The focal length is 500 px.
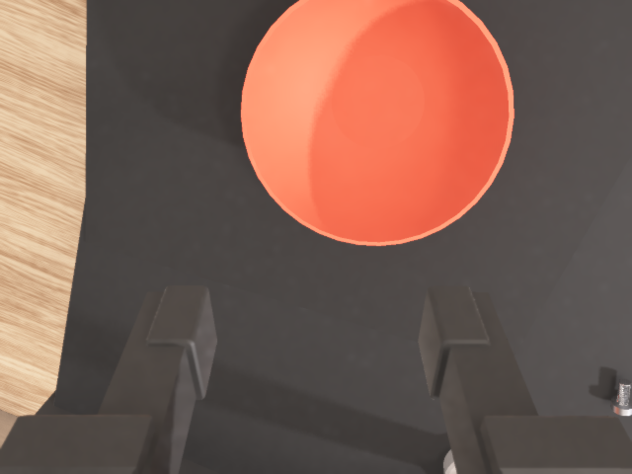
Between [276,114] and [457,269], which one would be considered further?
[457,269]

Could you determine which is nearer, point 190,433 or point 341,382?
point 341,382

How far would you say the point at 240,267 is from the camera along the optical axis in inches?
19.33

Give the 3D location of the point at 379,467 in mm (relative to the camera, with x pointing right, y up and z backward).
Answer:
(76, -274, -592)

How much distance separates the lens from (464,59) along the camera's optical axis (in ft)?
1.128

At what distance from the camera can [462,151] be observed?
0.372 metres

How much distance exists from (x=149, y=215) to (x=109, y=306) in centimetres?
13.4

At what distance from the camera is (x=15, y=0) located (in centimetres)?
119.8

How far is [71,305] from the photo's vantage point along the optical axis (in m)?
0.555

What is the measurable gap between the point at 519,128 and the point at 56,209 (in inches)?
55.70

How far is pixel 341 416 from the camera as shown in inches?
22.18

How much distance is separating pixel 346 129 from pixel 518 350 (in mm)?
272

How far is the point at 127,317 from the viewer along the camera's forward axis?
1.802ft

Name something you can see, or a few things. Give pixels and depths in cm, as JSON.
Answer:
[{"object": "bolt", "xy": [622, 399], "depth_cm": 47.1}, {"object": "bowl", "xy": [377, 116], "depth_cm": 39.6}]

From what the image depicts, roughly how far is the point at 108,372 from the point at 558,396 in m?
0.501

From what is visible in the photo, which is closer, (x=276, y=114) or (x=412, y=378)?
(x=276, y=114)

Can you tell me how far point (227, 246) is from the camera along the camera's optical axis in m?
0.482

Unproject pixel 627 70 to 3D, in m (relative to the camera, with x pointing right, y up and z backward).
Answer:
(0.222, 0.119, -0.356)
